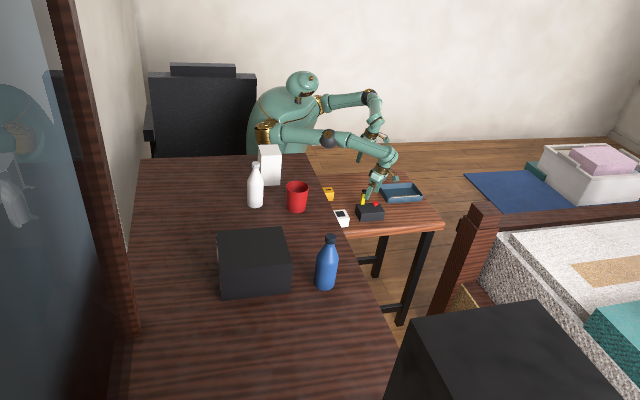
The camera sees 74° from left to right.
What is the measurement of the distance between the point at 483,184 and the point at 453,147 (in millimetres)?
770

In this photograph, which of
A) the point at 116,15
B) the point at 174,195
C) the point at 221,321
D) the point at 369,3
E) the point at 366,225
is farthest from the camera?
the point at 369,3

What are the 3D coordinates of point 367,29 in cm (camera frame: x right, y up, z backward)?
(42.1, 151.1, -374.2)

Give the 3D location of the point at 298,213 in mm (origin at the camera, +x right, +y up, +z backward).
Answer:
(-81, -51, -1586)

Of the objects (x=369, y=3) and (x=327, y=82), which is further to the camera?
(x=327, y=82)

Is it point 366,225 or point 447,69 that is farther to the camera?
point 447,69

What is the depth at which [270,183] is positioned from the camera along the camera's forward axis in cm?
171.5

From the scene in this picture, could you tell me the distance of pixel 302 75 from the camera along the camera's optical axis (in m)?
2.021

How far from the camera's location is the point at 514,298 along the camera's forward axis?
6.376 ft

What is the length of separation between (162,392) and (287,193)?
30.90 inches

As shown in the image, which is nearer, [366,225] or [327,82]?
[366,225]

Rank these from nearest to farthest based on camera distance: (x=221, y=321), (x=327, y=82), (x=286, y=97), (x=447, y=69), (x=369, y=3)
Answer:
(x=221, y=321) < (x=286, y=97) < (x=369, y=3) < (x=327, y=82) < (x=447, y=69)

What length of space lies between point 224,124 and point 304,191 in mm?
1201

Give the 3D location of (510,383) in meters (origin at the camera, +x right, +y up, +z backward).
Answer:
(0.087, -0.084, -0.194)

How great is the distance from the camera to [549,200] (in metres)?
3.843

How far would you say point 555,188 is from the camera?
4011mm

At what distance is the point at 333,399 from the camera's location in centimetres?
100.0

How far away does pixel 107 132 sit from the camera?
1908 mm

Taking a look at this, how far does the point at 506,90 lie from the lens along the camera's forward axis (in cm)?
452.0

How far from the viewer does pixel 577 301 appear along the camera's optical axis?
1.652 meters

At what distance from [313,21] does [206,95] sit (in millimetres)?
1562

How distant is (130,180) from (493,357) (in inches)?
100.78

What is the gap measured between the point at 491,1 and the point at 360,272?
3.576m
